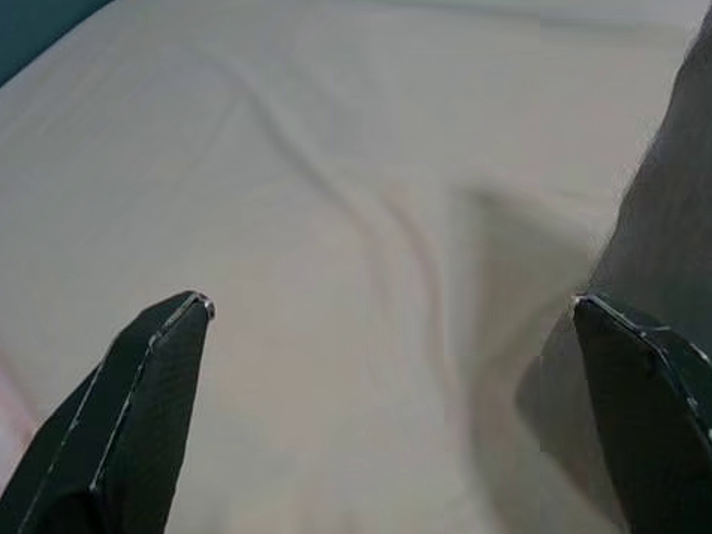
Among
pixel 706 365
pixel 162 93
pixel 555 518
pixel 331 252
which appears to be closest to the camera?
pixel 706 365

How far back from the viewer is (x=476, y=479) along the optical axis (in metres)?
0.449

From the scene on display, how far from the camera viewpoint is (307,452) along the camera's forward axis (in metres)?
0.472

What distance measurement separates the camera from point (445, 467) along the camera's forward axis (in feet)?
1.498

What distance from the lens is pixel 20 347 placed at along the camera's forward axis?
0.546 metres

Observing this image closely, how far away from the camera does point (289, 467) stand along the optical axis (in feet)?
1.527

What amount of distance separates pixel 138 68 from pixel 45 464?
2.926 feet

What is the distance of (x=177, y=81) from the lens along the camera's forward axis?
0.835m

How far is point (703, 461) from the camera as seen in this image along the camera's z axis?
0.074 meters

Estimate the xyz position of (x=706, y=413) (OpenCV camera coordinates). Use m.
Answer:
(0.043, 0.018, 0.076)

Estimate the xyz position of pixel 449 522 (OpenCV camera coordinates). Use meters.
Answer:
(0.064, 0.175, 0.432)

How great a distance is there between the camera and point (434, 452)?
46.4cm

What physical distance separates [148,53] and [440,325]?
62.8 cm

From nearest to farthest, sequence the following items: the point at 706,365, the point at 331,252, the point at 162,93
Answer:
the point at 706,365, the point at 331,252, the point at 162,93

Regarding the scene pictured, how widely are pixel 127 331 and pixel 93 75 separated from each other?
2.904 feet

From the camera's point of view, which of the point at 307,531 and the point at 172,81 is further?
the point at 172,81

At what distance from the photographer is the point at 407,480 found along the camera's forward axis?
45.2cm

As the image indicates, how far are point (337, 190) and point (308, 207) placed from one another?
38 millimetres

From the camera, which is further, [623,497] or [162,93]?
[162,93]

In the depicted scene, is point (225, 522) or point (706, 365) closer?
point (706, 365)

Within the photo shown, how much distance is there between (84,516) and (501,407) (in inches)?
17.56

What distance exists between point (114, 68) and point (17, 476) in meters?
0.908

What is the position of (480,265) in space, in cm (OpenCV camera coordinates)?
(11.7, -0.2, 58.0)
